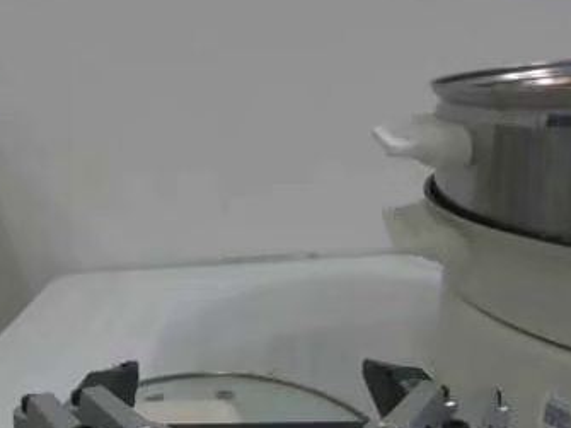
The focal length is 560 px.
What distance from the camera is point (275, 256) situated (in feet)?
2.328

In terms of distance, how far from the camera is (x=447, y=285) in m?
0.386

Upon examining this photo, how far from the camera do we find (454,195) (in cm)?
35.3

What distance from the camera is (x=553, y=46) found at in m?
0.651

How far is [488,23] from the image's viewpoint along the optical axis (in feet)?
2.110

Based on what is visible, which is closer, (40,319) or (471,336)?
(471,336)

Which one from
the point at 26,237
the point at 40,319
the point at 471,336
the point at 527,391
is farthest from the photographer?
the point at 26,237

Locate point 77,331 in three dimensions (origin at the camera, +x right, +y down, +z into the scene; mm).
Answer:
(-210, 119, 541)

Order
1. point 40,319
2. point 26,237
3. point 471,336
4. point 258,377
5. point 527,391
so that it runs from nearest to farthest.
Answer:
point 527,391 → point 471,336 → point 258,377 → point 40,319 → point 26,237

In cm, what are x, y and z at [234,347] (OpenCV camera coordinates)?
(-4.7, 12.0, 49.9)

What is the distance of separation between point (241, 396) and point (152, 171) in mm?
349

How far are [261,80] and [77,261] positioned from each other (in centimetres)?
32.8

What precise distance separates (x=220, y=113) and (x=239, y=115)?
22 mm

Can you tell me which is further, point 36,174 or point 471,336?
point 36,174

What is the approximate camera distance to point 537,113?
0.282 meters

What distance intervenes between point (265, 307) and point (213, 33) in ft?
1.029

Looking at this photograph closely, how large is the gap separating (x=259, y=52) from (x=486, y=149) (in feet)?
1.273

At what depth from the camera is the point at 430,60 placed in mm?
652

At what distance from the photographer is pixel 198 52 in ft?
2.112

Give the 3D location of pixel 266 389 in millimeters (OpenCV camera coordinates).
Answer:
(-15, 134, 424)

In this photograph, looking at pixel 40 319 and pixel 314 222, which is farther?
pixel 314 222

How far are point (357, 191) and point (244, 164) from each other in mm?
139

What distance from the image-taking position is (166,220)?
0.694 metres
